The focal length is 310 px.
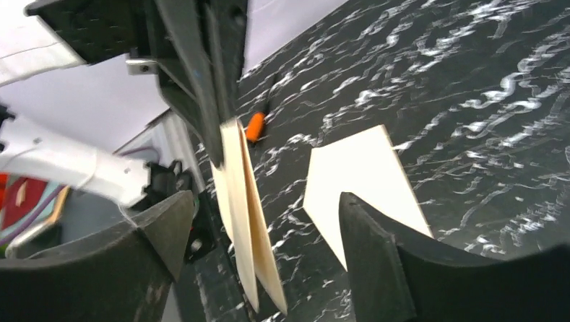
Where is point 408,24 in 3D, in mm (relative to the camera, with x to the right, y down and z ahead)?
(243, -268, 616)

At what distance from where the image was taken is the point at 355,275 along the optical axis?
0.385 ft

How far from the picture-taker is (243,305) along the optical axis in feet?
1.635

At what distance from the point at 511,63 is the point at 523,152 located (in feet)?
0.526

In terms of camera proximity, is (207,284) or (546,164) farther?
(207,284)

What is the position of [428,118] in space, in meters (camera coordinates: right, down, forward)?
(0.235, -0.070, 0.514)

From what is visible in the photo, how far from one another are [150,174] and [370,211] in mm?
473

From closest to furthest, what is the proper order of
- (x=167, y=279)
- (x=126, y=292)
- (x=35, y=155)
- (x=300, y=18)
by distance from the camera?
1. (x=126, y=292)
2. (x=167, y=279)
3. (x=35, y=155)
4. (x=300, y=18)

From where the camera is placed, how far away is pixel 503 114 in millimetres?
469

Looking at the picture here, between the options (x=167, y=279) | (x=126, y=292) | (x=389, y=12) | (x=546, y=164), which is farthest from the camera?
(x=389, y=12)

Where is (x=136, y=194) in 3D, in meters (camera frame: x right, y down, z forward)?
(-0.232, 0.053, 0.485)

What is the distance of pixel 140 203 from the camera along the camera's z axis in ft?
1.629

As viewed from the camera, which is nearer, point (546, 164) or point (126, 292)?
point (126, 292)

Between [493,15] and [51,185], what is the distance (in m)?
1.069

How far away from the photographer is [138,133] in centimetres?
81.4

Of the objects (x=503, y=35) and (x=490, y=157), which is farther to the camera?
(x=503, y=35)

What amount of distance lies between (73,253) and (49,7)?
0.784 ft

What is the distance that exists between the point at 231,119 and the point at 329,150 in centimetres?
40.6

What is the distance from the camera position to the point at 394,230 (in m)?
0.093

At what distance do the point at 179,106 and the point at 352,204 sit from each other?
131mm

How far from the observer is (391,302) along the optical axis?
8.2cm

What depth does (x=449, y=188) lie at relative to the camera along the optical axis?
45.3 centimetres

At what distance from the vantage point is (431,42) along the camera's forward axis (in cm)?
57.5
